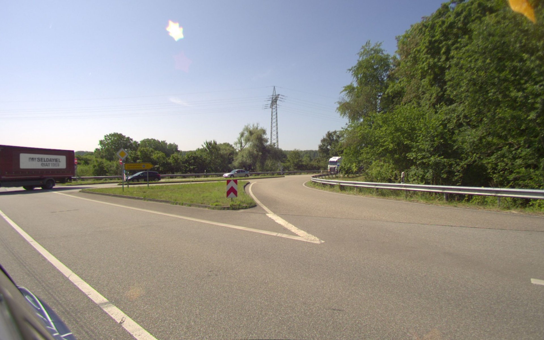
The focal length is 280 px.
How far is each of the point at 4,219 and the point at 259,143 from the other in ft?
182

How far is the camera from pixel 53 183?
86.5 ft

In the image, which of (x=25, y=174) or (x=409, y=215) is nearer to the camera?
(x=409, y=215)

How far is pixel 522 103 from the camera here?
13892 millimetres

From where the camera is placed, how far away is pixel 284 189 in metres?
22.3

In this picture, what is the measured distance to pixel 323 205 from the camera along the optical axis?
39.5 ft

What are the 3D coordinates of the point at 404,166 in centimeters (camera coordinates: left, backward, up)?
(-1174, -2423, 18)

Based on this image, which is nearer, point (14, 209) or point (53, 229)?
point (53, 229)

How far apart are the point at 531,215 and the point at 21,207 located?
20.1 meters

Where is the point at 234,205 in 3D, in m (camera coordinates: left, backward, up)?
(1.33, -11.30, -1.43)

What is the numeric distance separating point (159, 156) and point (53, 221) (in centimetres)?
4749

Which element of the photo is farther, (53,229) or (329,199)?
(329,199)

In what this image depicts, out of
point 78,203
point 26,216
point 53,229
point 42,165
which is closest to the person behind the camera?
point 53,229

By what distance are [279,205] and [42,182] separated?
24.5 metres

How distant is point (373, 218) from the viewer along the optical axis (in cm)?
886

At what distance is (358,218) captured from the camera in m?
8.75

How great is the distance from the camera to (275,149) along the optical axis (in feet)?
224

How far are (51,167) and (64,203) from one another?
1505cm

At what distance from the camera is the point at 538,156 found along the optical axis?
556 inches

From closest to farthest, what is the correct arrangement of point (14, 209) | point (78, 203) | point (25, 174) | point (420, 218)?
point (420, 218)
point (14, 209)
point (78, 203)
point (25, 174)

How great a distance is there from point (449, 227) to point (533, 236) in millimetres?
1601

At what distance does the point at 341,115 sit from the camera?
39.1 meters

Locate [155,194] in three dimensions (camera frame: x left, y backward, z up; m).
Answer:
(6.52, -16.45, -1.43)
